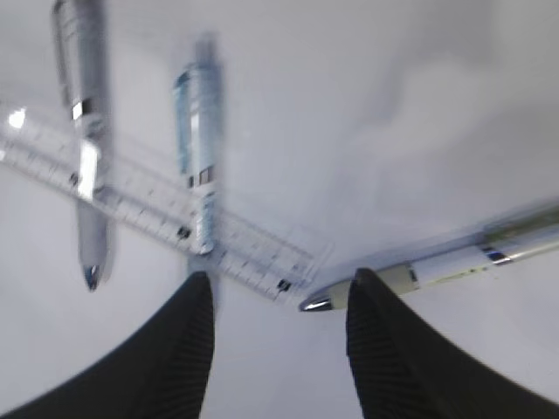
How far is the grey-clipped pen seen at (79,28) beyond where the jaws currently end, along the gripper axis? [m] Digits only. 0.079
The grey-clipped pen seen at (79,28), relative to the gripper: left side or right side? left
